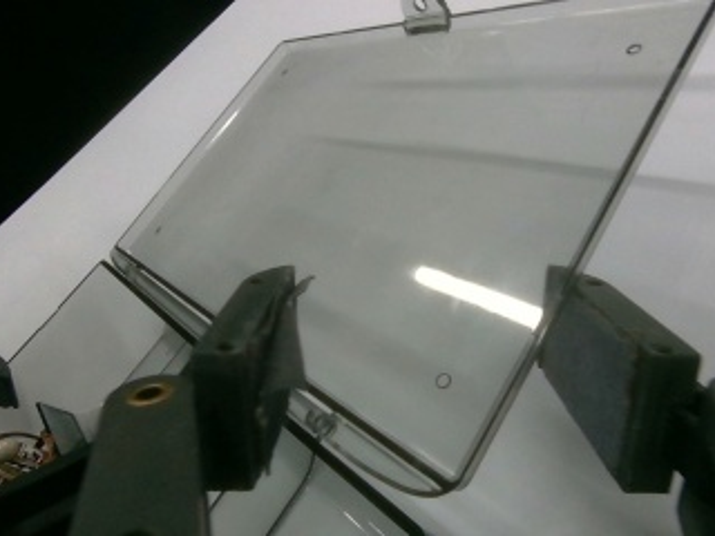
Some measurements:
the spot at (45, 414) depth value ... 20cm
viewer distance to the spot at (577, 481) ... 11cm
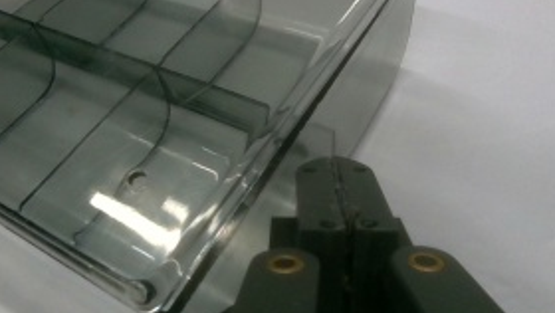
the spot at (512, 280) depth value ... 11cm
viewer distance to the spot at (520, 268) ... 12cm
